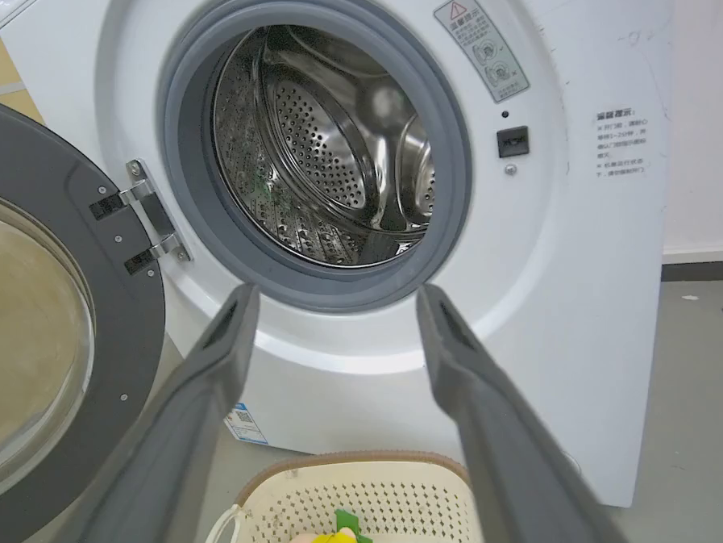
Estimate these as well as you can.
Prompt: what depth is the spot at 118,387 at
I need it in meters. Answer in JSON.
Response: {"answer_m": 0.443}

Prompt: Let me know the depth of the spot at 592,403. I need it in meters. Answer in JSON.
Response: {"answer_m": 0.406}

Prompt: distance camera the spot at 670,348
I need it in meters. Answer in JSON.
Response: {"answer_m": 0.687}

